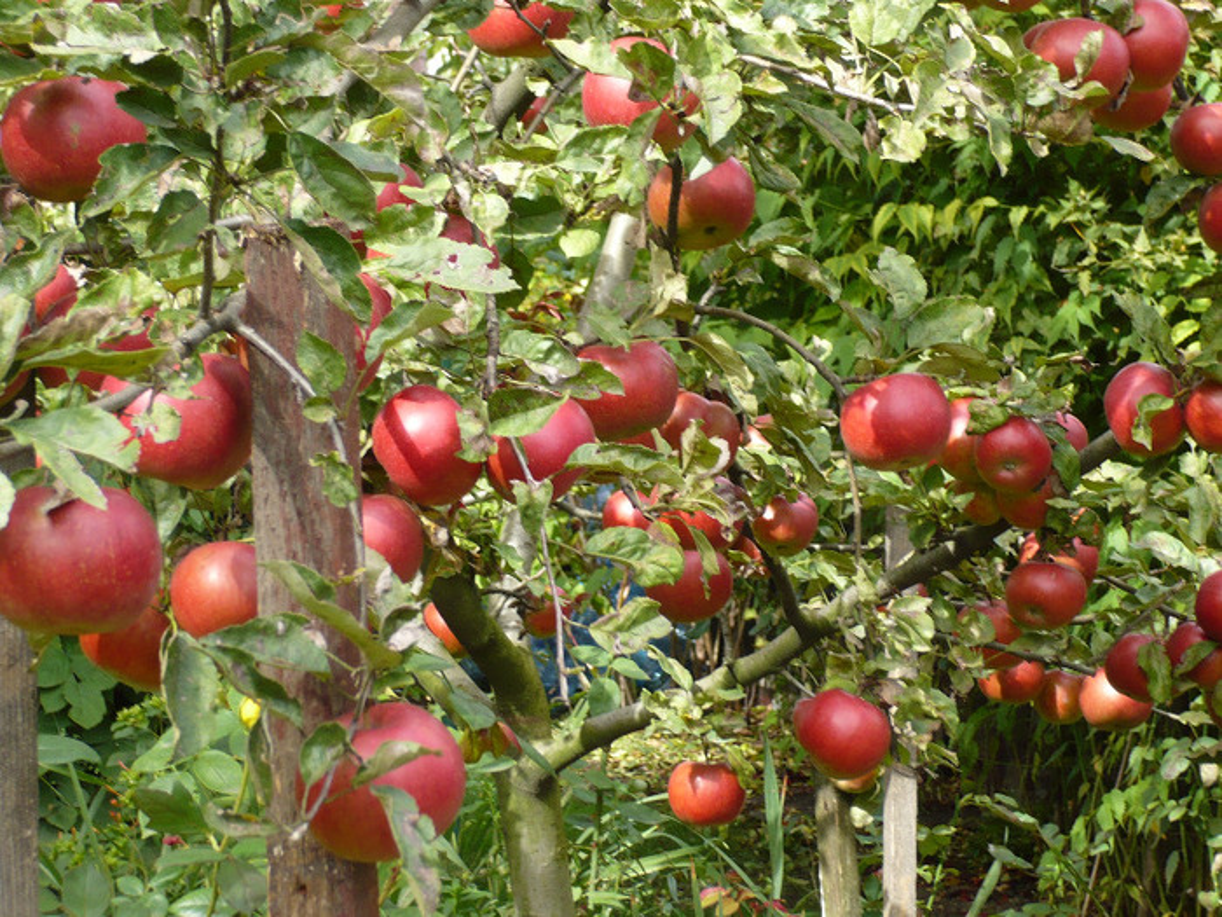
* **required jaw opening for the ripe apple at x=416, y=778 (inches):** 3.2
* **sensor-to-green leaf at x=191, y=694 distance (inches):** 35.6
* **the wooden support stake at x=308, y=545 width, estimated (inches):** 2.1
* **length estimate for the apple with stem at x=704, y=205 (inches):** 3.0
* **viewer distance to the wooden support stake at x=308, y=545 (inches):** 38.5
